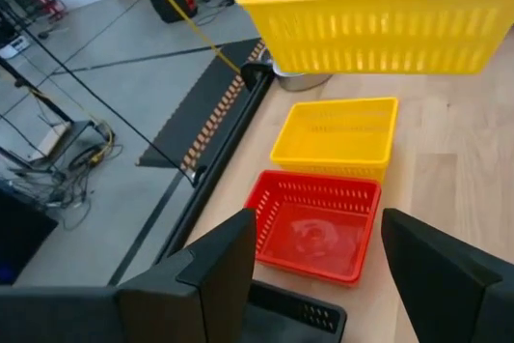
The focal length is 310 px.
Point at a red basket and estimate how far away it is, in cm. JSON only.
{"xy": [314, 208], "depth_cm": 40.4}
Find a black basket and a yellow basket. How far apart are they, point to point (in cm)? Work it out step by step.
Black basket: pixel (286, 318), depth: about 32.8 cm
Yellow basket: pixel (416, 34), depth: about 16.7 cm
Offset in the image plane: about 23.9 cm
Depth offset = 32.8 - 16.7 = 16.1 cm
Total distance = sqrt(offset in the image plane^2 + depth offset^2) = sqrt(23.9^2 + 16.1^2) = 28.8 cm
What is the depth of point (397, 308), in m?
0.30
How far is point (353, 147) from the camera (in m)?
0.45
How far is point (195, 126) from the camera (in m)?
2.27
